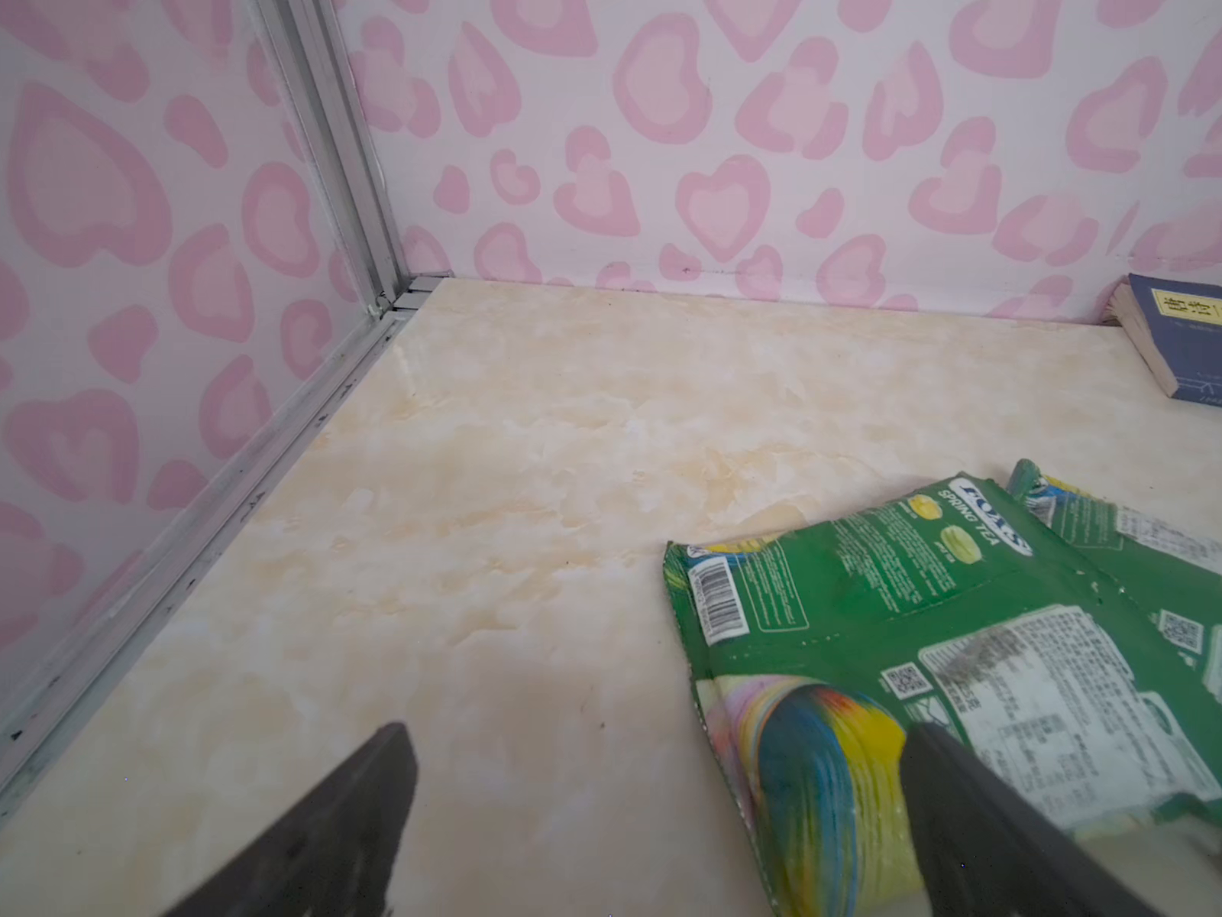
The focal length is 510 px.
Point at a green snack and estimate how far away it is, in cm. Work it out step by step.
Pixel: (926, 609)
Edges: (711, 742), (1159, 637)
Span in pixels = √((1159 − 711)² + (742 − 637)²) = 460 px
Actual span ≈ 16.6 cm
Depth = focal length × actual span ÷ span in pixels = 510 × 16.6 ÷ 460 = 18.4 cm
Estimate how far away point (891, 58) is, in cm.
34.3
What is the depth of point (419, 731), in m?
0.188
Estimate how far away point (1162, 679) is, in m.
0.175
